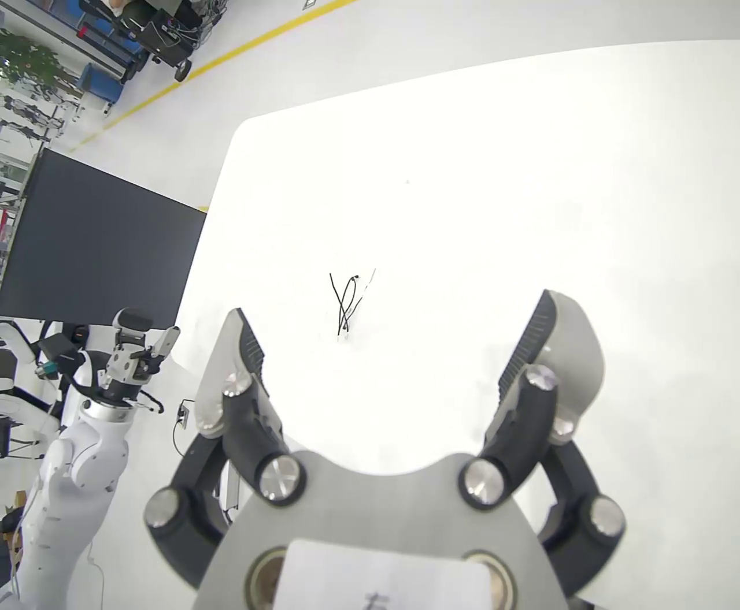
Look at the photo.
Does the surface at (x=140, y=29) appear closer to the camera than the surface at (x=654, y=582) in this picture?
No.
For this image, is the surface at (x=602, y=336) less than 50 centimetres away from the camera?
Yes.
Give me the difference in range between the surface at (x=446, y=146) and the surface at (x=545, y=275), the first being farther. Tell me briefly.
8.0 centimetres.
Which has the lower depth value, the surface at (x=696, y=342) or the surface at (x=166, y=18)? Tell me briefly.
the surface at (x=696, y=342)
Please determine how far apart the surface at (x=446, y=146) and the surface at (x=696, y=342) are. Tell me briefly.
Looks like 34.6 centimetres.
